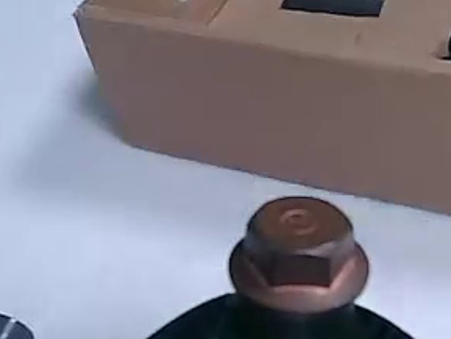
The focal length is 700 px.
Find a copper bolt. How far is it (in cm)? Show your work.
Position in the image: (298, 260)
Edges: (298, 197), (298, 313)
Size in the image = 313 - 197 = 116 px
Actual size ≈ 1.9 cm
Distance from the camera = focal length × actual size / size in the image = 700 × 1.9 / 116 = 11.5 cm
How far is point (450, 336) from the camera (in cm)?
22.7
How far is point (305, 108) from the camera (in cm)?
24.1
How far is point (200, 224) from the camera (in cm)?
26.6
